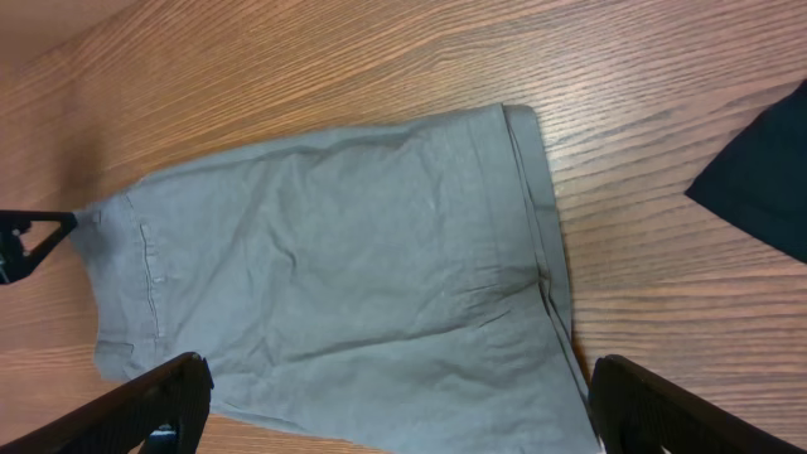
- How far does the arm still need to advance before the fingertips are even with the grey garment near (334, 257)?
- 10 in.
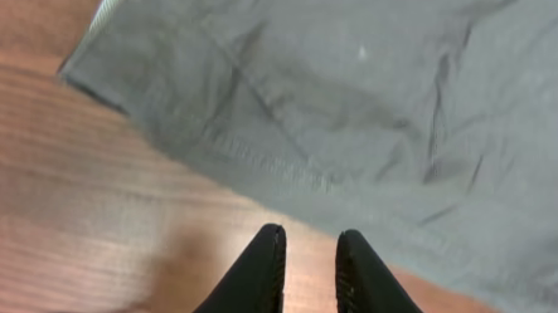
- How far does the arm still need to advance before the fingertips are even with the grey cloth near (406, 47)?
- 8 in.
